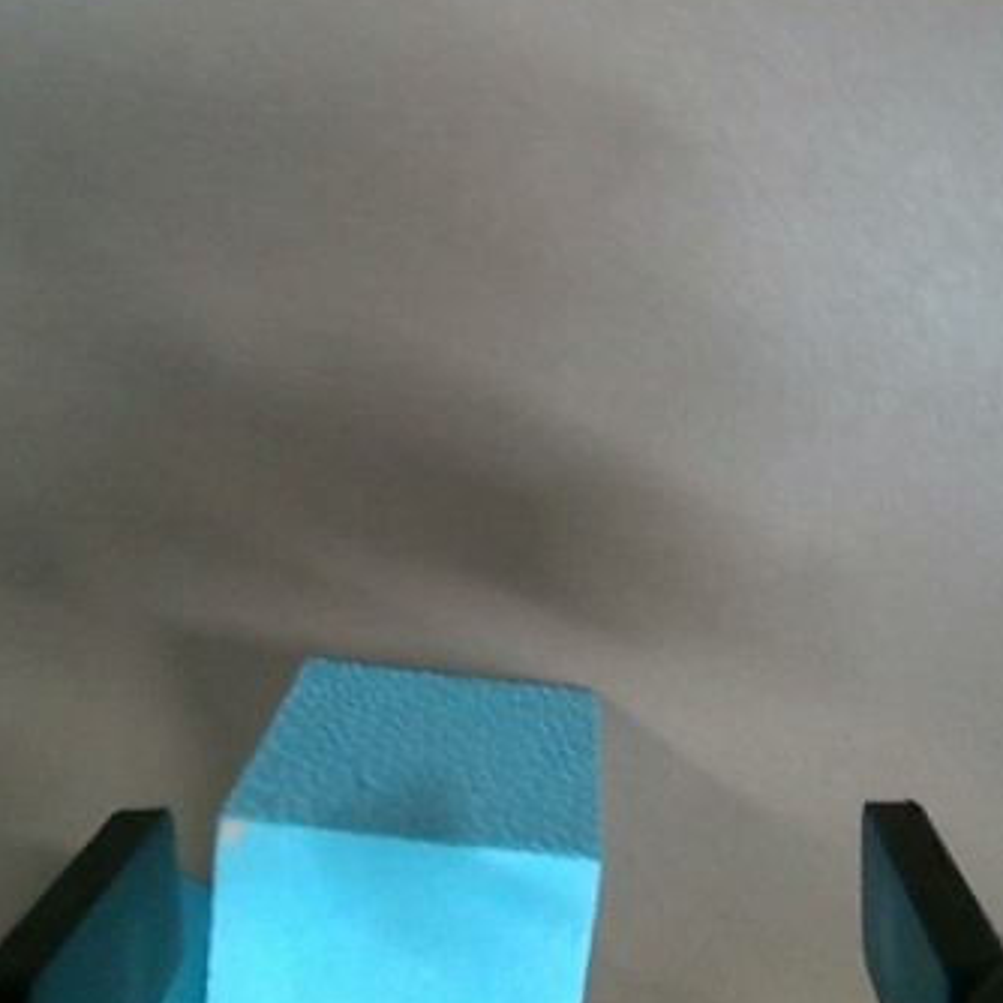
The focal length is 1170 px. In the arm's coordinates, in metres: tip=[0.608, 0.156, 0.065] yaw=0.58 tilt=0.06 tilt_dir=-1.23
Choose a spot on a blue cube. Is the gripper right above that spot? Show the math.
Blue cube: pixel (415, 899)
Spot straight below the gripper: (545, 637)
Gap right in the picture ~ -0.017 m
Gap up in the picture ~ -0.021 m
Picture right, in the arm's axes = (cos(yaw), sin(yaw)) = (cos(0.58), sin(0.58)) = (0.836, 0.548)
Picture up, in the arm's axes = (-sin(yaw), cos(yaw)) = (-0.548, 0.836)
Move = gap right * picture right + gap up * picture up = -0.017 * (0.836, 0.548) + (-0.021) * (-0.548, 0.836) = (-0.003, -0.027) m
Goal = tip + move = (0.608, 0.156) + (-0.003, -0.027) = (0.605, 0.129) m
Distance to move = sqrt((-0.003)**2 + (-0.027)**2) = 0.027 m
Lined up (within 0.02 m)? 0.027 >= 0.02, so no
